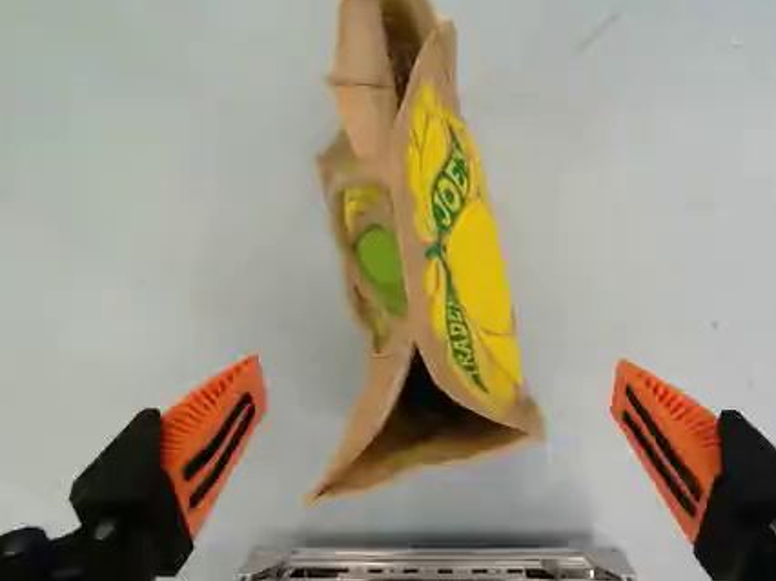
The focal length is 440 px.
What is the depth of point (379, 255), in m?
0.54
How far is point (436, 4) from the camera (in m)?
0.62
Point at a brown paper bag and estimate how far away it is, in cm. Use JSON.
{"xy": [449, 315], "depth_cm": 41.6}
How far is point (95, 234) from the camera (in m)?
0.66
